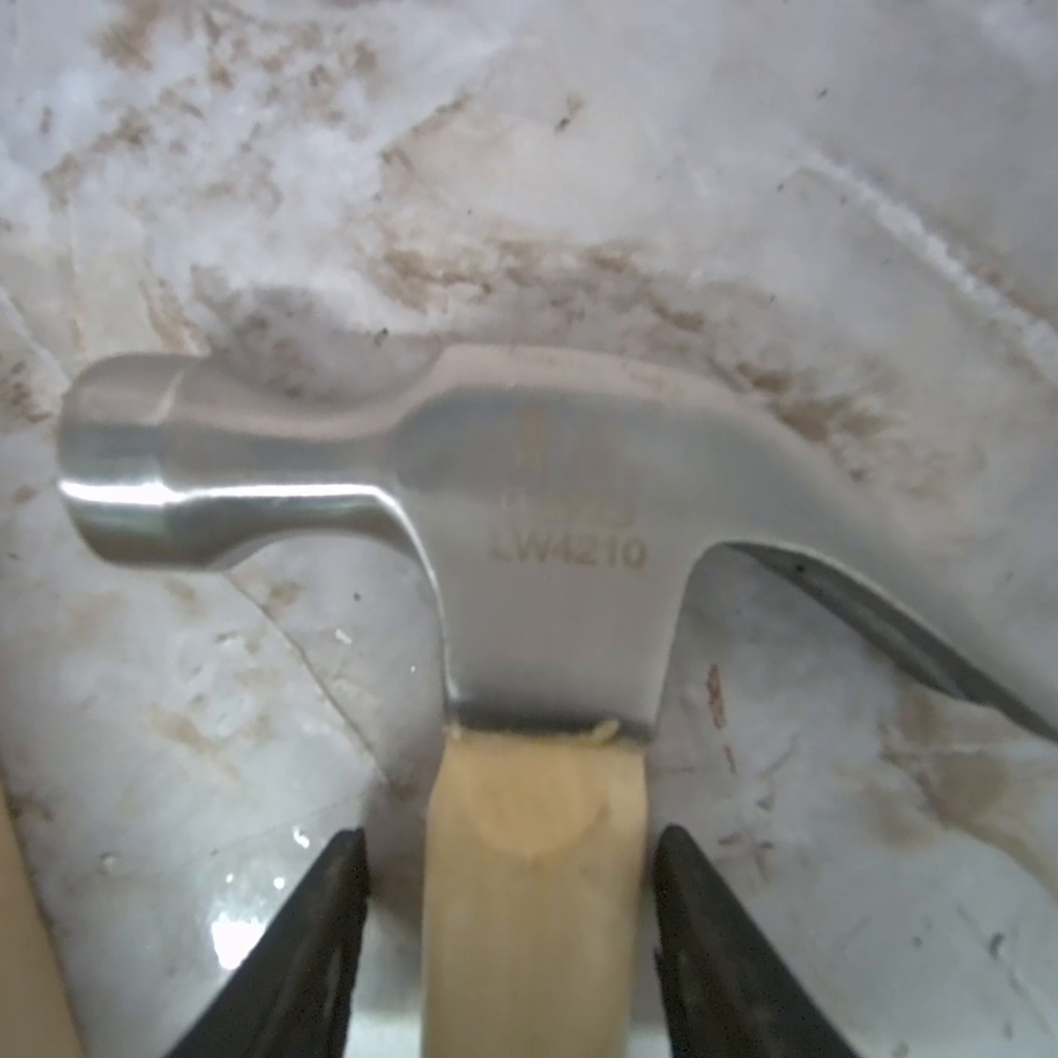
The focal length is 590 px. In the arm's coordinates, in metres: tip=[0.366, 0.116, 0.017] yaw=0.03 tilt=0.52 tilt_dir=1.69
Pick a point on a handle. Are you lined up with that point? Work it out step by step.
Handle: at (538, 806)
Where the gripper would land: (514, 864)
Error right in the picture ≈ 0.004 m
Error up in the picture ≈ 0.018 m
Picture right, in the arm's axes = (cos(yaw), sin(yaw)) = (cos(0.03), sin(0.03)) = (1.000, 0.030)
Picture up, in the arm's axes = (-sin(yaw), cos(yaw)) = (-0.030, 1.000)
Move = error right × picture right + error up × picture up = 0.004 × (1.000, 0.030) + 0.018 × (-0.030, 1.000) = (0.003, 0.018) m
New position = tip + move = (0.366, 0.116) + (0.003, 0.018) = (0.369, 0.134) m
Length of the move = √(0.003² + 0.018²) = 0.018 m
Lined up (within 0.02 m)? 0.018 < 0.02, so yes
